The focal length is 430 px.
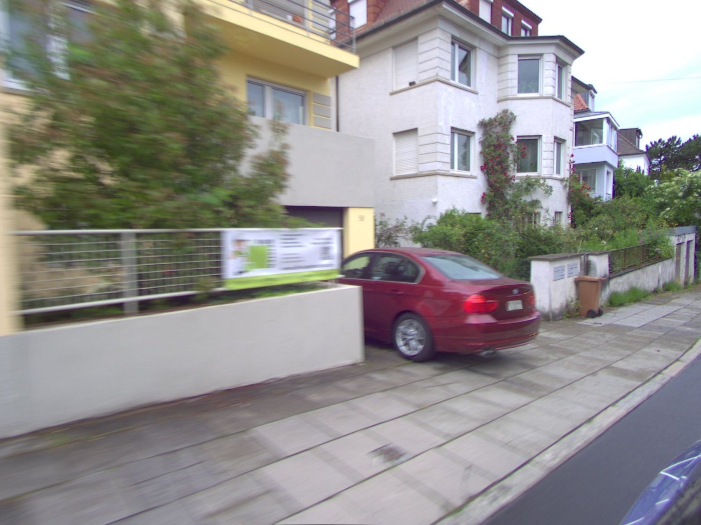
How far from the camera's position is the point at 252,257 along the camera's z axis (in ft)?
14.8

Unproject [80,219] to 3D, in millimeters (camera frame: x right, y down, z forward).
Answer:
(-2571, -396, 3994)

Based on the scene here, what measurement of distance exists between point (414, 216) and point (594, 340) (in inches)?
348

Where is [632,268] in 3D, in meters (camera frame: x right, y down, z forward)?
(8.58, 0.16, 13.83)

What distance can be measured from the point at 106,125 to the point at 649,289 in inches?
644

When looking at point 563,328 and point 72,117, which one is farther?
point 563,328

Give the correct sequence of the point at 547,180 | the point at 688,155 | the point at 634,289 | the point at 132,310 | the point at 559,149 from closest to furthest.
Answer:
1. the point at 132,310
2. the point at 634,289
3. the point at 547,180
4. the point at 559,149
5. the point at 688,155

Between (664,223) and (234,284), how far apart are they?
20.7 m

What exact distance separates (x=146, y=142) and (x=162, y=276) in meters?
1.21

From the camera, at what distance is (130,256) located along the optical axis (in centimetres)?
365

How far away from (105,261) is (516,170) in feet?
55.1

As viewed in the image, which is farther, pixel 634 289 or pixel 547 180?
pixel 547 180

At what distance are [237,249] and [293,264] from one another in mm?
756

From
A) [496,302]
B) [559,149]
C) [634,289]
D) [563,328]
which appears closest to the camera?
[496,302]

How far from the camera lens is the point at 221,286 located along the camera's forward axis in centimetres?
429

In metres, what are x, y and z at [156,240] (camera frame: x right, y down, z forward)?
(-1.83, -0.20, 3.98)

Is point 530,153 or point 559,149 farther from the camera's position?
point 559,149

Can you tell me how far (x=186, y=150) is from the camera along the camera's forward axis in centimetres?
454

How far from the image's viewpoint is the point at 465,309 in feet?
16.8

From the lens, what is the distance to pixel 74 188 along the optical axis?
417 centimetres

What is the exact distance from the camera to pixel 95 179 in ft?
13.9

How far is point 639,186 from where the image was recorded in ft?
115

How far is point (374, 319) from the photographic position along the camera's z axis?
613 cm
